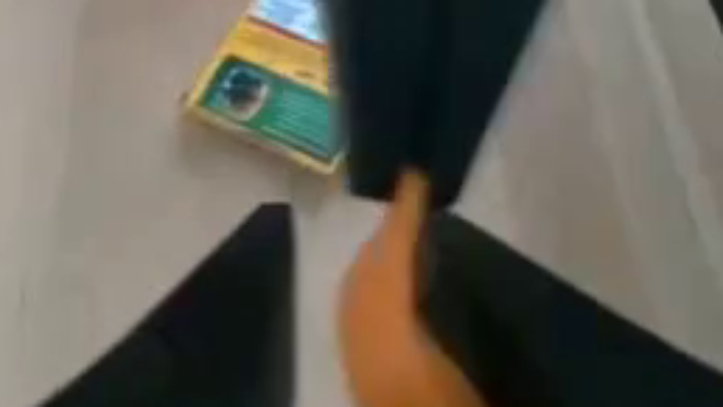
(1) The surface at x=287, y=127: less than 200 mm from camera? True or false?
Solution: false
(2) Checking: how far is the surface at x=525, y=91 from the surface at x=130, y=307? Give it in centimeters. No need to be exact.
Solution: About 21 cm apart.
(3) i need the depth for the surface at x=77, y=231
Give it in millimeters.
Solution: Around 353 mm.
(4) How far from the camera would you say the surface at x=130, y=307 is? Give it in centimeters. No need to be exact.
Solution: Maybe 34 cm.
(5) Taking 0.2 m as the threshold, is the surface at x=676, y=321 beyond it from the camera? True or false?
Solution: true
